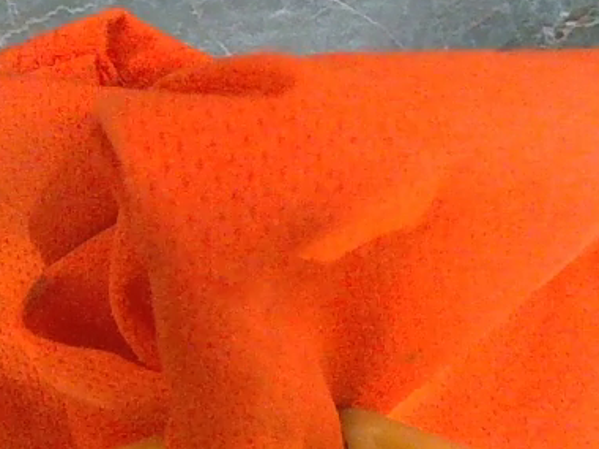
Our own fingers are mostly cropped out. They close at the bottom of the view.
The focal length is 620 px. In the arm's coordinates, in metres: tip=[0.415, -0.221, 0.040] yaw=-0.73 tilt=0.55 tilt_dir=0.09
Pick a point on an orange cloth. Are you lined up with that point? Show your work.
Orange cloth: pixel (174, 240)
Going straight down, the gripper lands at: (263, 443)
Error right in the picture ≈ -0.017 m
Error up in the picture ≈ 0.033 m
Picture right, in the arm's axes = (cos(yaw), sin(yaw)) = (cos(-0.73), sin(-0.73)) = (0.745, -0.667)
Picture up, in the arm's axes = (-sin(yaw), cos(yaw)) = (0.667, 0.745)
Move = error right × picture right + error up × picture up = -0.017 × (0.745, -0.667) + 0.033 × (0.667, 0.745) = (0.009, 0.036) m
New position = tip + move = (0.415, -0.221) + (0.009, 0.036) = (0.424, -0.185) m
Distance to move = √(0.009² + 0.036²) = 0.037 m
Lined up (within 0.02 m)? 0.037 ≥ 0.02, so no
